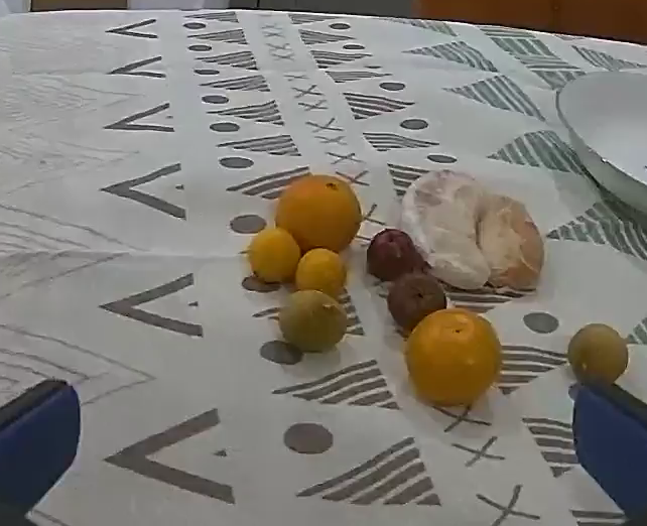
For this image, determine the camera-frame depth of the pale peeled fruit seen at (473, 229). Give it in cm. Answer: 37.6 centimeters
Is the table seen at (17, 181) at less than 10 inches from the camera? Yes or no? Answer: No
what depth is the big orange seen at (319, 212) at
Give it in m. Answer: 0.349 meters
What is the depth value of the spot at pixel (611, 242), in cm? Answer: 39.6 centimeters
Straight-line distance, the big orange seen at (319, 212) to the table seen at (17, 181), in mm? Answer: 166 millimeters
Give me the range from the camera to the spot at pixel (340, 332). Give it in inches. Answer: 12.2 inches
